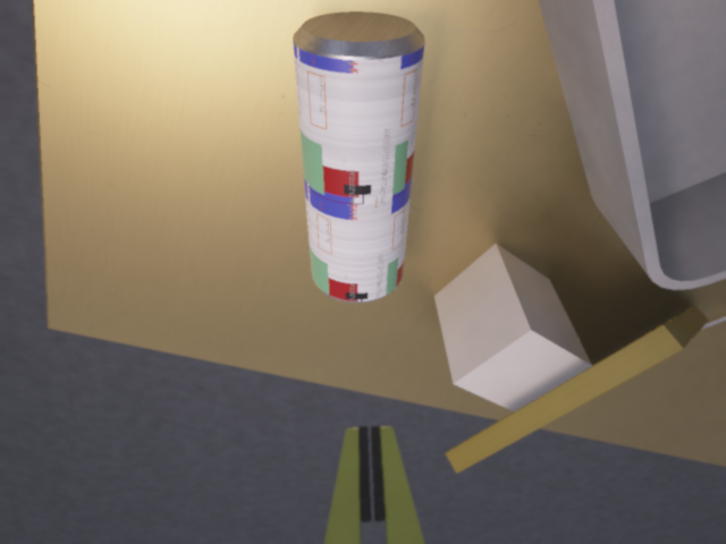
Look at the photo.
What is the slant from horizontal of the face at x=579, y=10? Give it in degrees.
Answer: around 90 degrees
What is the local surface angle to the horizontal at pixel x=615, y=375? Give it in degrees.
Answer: around 57 degrees
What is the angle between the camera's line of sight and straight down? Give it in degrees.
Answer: around 42 degrees
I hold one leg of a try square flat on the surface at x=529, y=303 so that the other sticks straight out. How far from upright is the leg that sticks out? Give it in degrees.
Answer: around 90 degrees
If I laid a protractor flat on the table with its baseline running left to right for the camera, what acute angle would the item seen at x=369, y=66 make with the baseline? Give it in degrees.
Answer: around 89 degrees
